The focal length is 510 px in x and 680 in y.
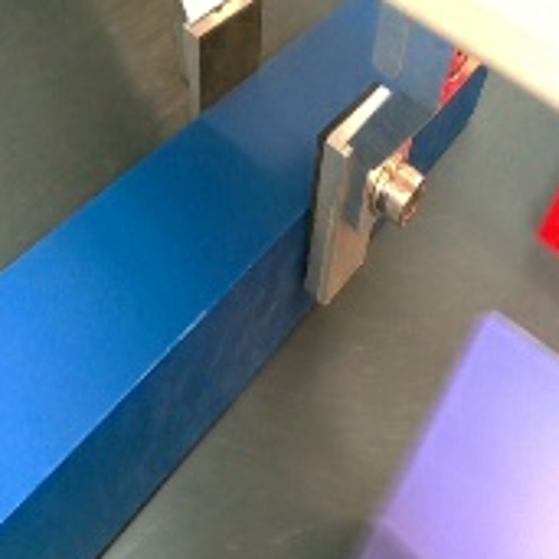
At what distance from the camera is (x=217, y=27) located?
158 millimetres

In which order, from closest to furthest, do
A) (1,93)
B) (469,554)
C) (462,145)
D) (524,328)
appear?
(469,554)
(1,93)
(524,328)
(462,145)

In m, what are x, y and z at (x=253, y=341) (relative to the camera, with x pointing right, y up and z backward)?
(-0.008, -0.014, -0.158)

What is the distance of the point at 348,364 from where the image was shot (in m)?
0.15

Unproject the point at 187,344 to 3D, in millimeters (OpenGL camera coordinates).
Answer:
(-23, -12, -126)

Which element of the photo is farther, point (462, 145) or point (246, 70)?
point (462, 145)

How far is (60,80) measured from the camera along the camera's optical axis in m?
0.15

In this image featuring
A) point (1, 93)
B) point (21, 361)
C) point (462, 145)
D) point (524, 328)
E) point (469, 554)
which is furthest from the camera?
point (462, 145)

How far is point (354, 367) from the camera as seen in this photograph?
0.15 meters

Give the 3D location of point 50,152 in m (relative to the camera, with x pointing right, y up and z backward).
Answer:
(-0.066, 0.028, -0.144)

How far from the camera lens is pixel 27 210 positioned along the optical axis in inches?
5.47

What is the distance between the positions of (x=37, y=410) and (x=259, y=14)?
0.381 ft

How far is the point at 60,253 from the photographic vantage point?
129 millimetres

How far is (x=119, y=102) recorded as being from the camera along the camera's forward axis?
0.519 ft

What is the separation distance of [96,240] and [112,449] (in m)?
0.04

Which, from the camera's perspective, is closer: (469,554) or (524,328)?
(469,554)

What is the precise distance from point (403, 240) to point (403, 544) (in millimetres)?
124

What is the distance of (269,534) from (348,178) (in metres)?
0.07

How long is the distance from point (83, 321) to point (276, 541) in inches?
2.41

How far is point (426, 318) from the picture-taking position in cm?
15.9

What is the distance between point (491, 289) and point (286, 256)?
68 millimetres

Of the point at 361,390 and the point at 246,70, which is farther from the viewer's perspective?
the point at 246,70

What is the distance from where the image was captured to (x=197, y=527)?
0.399 ft
